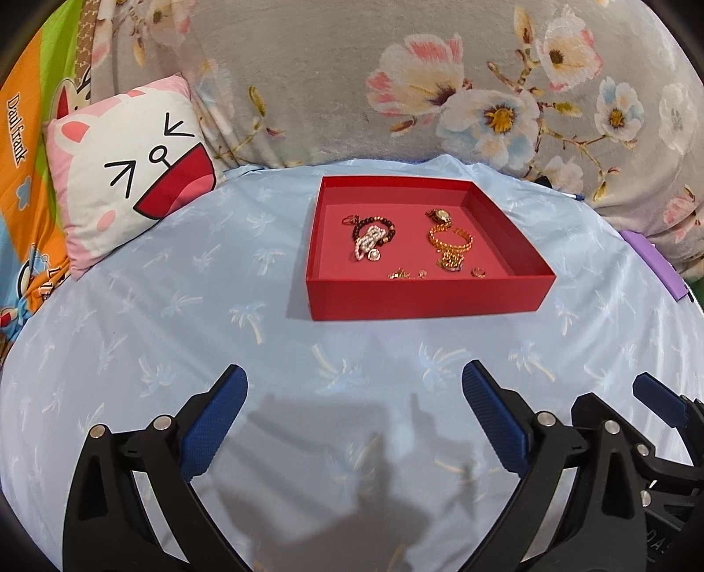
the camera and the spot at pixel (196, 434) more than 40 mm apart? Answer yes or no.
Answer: yes
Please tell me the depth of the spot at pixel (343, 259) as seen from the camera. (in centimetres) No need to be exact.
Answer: 31 cm
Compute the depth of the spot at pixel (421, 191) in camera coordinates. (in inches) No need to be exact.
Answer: 16 in
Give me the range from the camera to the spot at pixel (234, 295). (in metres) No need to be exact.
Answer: 0.26 m
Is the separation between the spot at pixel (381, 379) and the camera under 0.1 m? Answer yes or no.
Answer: no
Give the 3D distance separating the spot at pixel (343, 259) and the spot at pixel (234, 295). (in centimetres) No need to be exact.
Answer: 13 cm
